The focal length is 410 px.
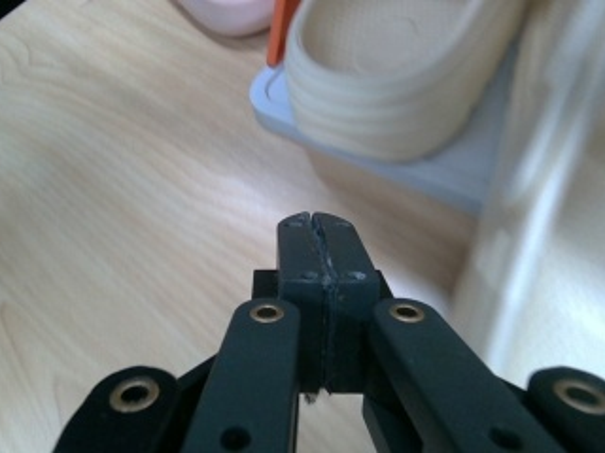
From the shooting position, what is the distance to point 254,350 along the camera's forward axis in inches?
2.47

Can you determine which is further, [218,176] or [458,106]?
[218,176]

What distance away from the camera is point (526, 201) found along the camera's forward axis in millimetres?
139

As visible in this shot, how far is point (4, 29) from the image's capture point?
0.34m

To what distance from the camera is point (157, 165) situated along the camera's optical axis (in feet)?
0.77

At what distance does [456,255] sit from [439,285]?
0.62 inches

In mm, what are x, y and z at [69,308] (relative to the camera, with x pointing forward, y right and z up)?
(200, -118, -42)

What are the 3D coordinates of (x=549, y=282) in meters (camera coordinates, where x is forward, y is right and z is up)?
(0.167, 0.097, -0.022)

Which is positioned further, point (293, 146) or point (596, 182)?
point (293, 146)

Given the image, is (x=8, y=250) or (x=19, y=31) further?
(x=19, y=31)

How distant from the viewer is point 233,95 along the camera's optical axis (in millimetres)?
251

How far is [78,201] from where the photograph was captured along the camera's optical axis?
233 millimetres

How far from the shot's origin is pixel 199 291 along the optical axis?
7.57 inches

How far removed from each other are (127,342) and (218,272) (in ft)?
0.17

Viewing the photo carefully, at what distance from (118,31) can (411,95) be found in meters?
0.26

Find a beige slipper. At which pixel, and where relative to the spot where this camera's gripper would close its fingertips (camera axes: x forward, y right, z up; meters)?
(390, 85), offset (0.040, 0.030, 0.058)

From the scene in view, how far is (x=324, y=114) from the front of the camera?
17.1 centimetres

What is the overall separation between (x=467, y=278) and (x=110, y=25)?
0.32 metres
